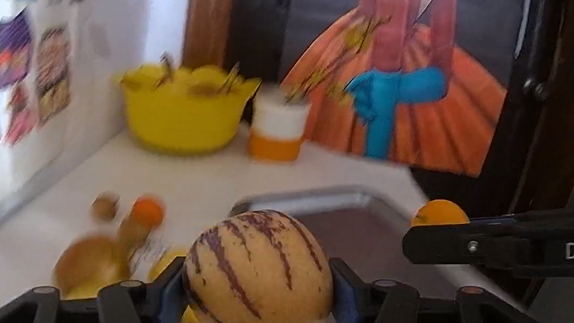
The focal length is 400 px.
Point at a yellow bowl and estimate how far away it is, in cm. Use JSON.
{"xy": [169, 118], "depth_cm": 51.5}
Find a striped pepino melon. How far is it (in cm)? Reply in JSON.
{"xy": [259, 275], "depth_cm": 11.5}
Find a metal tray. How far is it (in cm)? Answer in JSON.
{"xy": [357, 227], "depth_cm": 44.3}
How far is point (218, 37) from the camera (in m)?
0.66
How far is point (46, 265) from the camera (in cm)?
29.5
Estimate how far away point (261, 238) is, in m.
0.12
